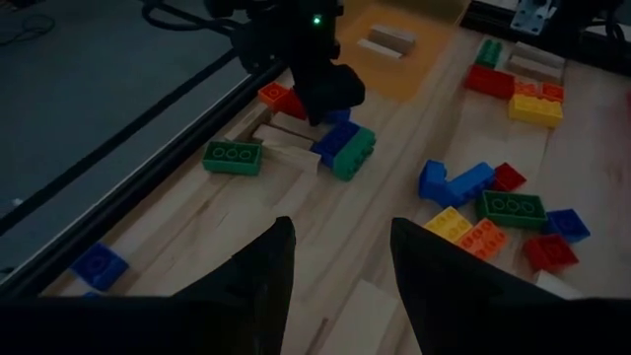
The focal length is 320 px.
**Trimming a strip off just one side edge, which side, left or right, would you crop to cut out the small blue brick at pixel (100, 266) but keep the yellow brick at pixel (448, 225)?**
left

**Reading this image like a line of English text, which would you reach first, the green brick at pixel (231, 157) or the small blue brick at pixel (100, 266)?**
the small blue brick

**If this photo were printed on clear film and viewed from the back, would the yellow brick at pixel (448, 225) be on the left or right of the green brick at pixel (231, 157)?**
left

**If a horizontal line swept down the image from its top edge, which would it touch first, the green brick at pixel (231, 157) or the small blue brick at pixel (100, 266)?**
the green brick

